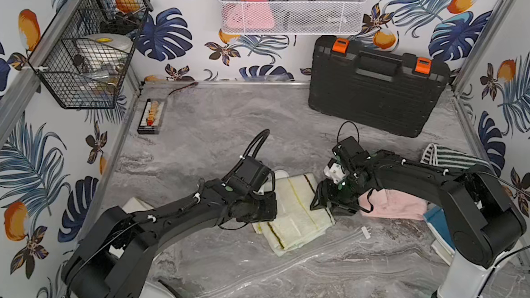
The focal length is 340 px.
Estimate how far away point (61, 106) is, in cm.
79.3
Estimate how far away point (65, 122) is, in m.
0.80
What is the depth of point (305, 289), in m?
0.81
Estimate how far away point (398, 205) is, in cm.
92.3
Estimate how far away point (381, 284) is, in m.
0.82
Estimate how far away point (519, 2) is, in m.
0.97
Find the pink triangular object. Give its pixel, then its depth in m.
(253, 12), 0.899 m
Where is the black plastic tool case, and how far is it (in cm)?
(345, 81), 93.8 cm
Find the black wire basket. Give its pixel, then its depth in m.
(83, 58), 0.854 m
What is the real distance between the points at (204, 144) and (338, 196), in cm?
46.7
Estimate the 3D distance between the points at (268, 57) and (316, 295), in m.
0.76
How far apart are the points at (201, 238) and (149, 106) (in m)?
0.51
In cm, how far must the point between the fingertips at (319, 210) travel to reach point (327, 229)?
5.6
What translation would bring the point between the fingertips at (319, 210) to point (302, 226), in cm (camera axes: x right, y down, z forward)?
-4.8, 2.9, -4.5
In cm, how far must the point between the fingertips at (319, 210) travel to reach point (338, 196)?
11.0
